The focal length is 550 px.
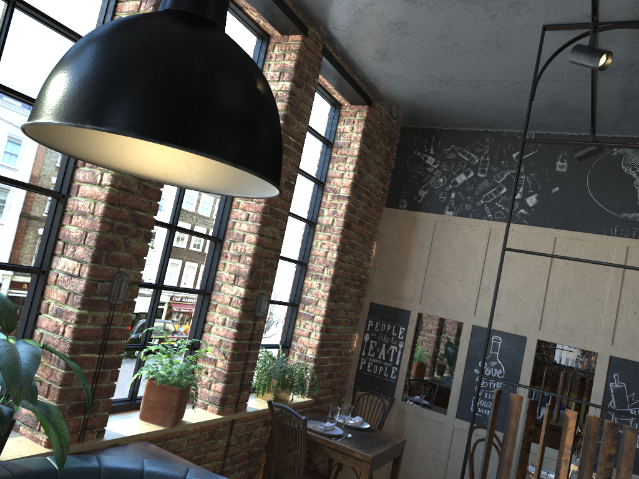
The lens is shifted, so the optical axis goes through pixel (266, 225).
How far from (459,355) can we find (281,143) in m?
3.97

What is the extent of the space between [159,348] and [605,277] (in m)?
3.36

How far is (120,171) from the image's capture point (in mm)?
1353

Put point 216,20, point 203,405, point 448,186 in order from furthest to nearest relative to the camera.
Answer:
point 448,186
point 203,405
point 216,20

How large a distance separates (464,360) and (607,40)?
2609 millimetres

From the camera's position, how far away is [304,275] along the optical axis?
14.7 ft

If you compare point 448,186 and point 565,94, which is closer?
point 565,94

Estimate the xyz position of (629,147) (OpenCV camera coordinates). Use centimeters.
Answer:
(177, -38, 269)

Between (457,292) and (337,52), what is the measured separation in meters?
2.24

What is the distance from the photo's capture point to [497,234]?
4.57 metres

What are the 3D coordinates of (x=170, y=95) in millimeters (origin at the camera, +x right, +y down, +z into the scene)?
(-159, -212, 900)

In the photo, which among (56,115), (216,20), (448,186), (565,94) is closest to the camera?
(56,115)

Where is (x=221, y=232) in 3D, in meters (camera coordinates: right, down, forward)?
(-0.29, 0.05, 3.47)

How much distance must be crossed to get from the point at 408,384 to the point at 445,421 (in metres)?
0.41

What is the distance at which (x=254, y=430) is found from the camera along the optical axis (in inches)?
144

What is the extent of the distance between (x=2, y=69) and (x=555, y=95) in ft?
11.4

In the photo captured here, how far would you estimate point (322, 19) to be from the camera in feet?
11.3

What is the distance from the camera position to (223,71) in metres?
0.96

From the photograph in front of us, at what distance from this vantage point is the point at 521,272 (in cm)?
442

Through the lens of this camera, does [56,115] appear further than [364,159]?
No

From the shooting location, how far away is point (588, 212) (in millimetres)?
4277

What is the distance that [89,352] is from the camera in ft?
7.68

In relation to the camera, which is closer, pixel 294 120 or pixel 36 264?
pixel 36 264
